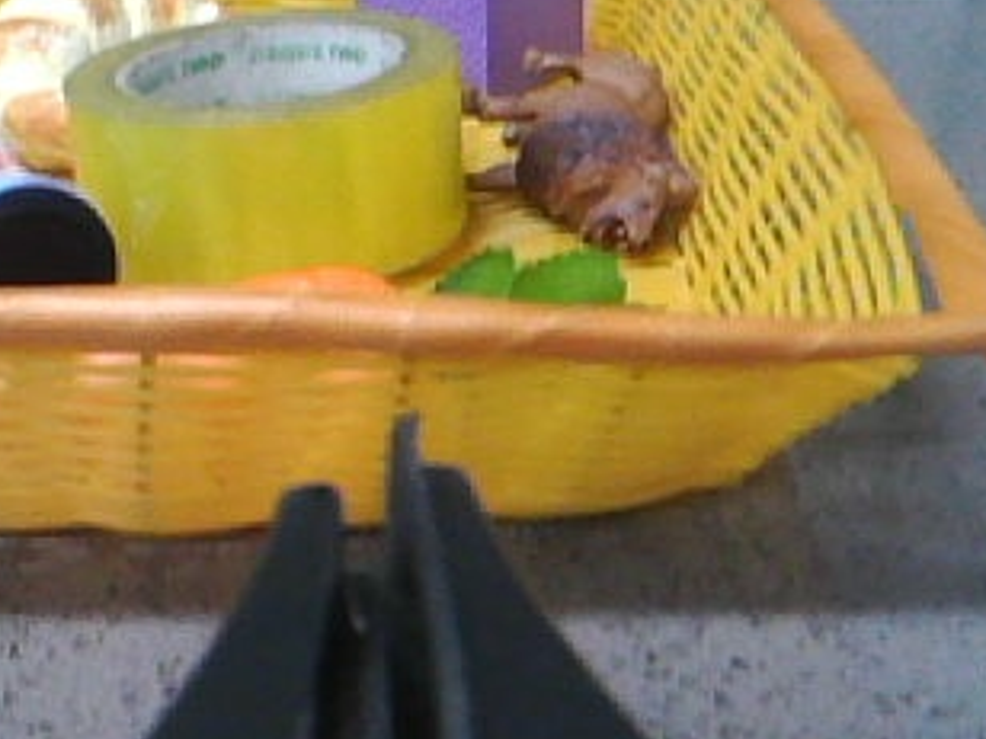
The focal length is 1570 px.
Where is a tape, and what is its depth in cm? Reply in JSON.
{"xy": [254, 142], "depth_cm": 39.1}
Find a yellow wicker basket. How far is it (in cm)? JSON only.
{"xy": [49, 427], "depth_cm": 28.3}
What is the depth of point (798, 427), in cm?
29.1
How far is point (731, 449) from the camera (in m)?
0.296
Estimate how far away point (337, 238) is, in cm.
40.4
